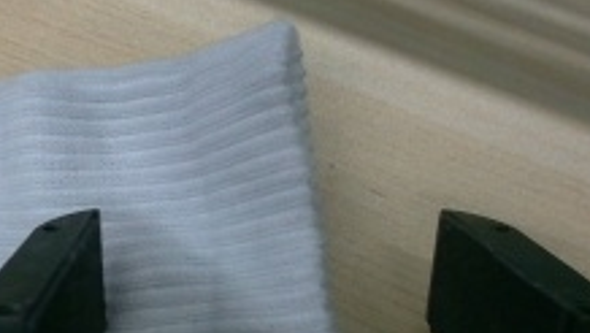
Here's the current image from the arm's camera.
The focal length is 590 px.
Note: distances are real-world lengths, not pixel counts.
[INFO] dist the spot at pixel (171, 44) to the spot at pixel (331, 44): 3.4 centimetres.
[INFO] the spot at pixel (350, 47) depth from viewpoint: 12.7 centimetres.
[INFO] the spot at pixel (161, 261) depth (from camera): 11.0 centimetres.
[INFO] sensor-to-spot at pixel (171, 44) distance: 12.6 centimetres.
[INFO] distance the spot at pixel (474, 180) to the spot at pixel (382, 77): 2.8 centimetres.
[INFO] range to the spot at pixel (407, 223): 11.9 centimetres.
